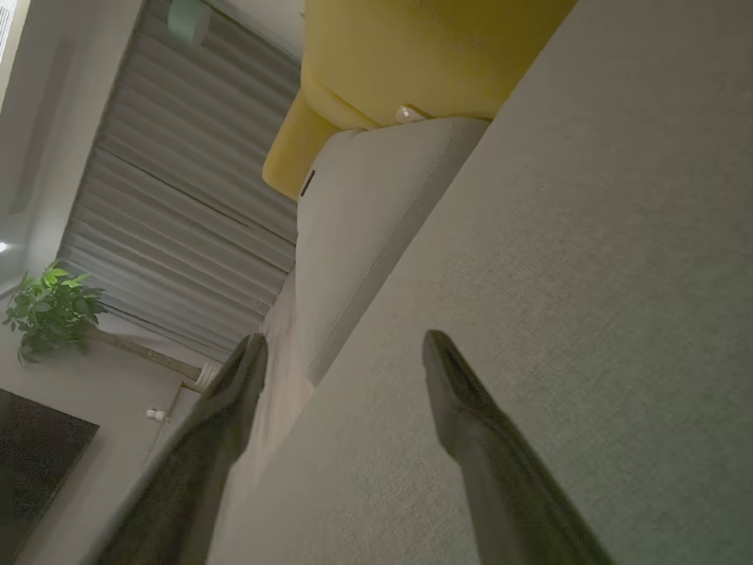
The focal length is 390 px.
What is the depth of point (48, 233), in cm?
357.5
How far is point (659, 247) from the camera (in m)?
0.173
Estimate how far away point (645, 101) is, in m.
0.218
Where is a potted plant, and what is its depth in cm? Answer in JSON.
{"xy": [52, 311], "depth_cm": 303.2}
